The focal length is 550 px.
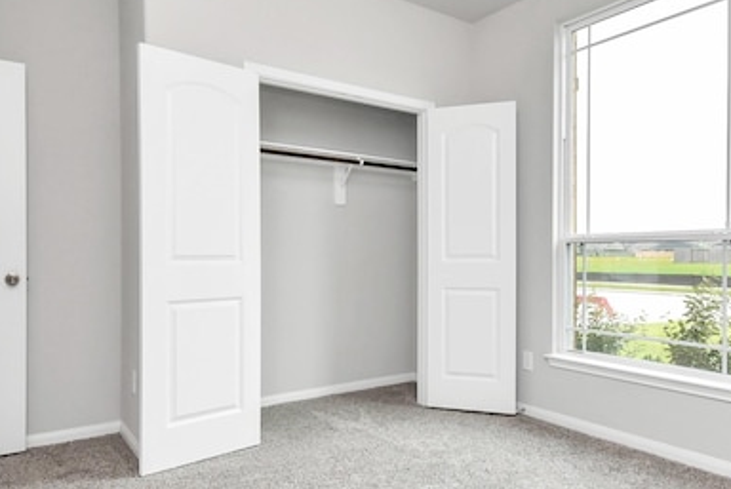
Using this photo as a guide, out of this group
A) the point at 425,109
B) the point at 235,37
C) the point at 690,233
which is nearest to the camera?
the point at 690,233

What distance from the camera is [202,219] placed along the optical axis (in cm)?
291

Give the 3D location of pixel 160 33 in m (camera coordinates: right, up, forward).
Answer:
(-1.02, 1.07, 2.96)

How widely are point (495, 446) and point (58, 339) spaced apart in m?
2.51

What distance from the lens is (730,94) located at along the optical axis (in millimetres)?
2605

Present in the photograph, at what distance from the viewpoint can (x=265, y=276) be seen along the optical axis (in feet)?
12.9

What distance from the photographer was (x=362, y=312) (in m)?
4.31

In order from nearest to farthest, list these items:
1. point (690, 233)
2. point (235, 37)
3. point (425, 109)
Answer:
point (690, 233) → point (235, 37) → point (425, 109)

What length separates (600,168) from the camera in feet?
10.7

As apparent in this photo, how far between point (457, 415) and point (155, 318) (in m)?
1.93

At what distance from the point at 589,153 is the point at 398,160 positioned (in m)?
1.52

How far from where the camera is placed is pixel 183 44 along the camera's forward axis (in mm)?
3022

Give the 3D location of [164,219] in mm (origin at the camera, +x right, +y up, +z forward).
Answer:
(-950, 116, 2795)

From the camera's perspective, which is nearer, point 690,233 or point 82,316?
point 690,233

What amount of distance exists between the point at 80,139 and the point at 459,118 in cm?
229

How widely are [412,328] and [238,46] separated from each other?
98.2 inches

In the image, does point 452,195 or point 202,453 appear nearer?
point 202,453

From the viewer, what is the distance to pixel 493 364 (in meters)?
3.58

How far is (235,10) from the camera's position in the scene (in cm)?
319

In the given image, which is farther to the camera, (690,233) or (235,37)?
(235,37)

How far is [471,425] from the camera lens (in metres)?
3.33

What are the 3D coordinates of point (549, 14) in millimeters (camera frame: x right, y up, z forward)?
(1185, 1472, 3465)

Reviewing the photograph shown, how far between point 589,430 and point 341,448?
1.43 metres
